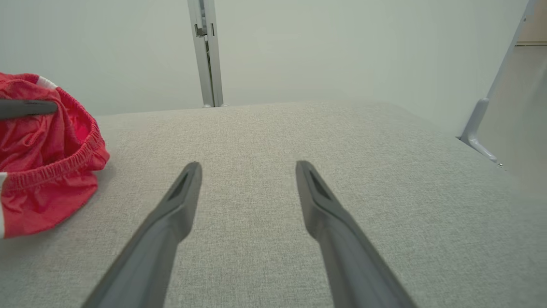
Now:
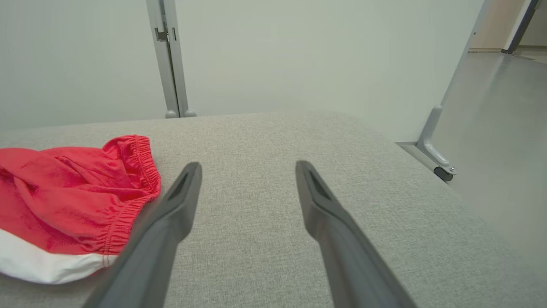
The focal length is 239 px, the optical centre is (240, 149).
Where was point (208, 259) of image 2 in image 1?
[263, 221]
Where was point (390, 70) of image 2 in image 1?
[432, 60]
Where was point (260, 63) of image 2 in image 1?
[295, 55]
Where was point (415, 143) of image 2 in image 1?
[458, 138]
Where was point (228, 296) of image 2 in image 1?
[286, 253]
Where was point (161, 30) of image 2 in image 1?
[200, 26]
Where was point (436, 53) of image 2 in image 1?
[482, 42]
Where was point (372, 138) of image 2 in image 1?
[418, 122]
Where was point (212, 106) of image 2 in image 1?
[246, 99]
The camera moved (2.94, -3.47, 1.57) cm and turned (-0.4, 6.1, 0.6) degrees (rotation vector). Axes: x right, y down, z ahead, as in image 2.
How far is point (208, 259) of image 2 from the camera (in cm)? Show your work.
Same point in image 1: (263, 221)
Lens distortion: small
Corrected for the turn = (263, 221) rotated by (0.4, -6.1, -0.6) degrees = (238, 219)
Shift in y = 219 - 259 = -40 px
Pixels from centre = 219 - 149 = 70 px
Depth = (focal length × move down - pixels from centre × move ahead) / shift = (239 × (-3.47) - 70 × 1.57) / (-40) = (-829.33 - 109.9) / (-40) = -939.23 / (-40) = 23.5 cm
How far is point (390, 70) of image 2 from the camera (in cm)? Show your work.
Same point in image 1: (432, 60)
Lens distortion: small
Corrected for the turn = (432, 60) rotated by (0.4, -6.1, -0.6) degrees = (393, 63)
Shift in y = 63 - 70 = -7 px, too small to triangulate
Depth ≈ 82.6 cm
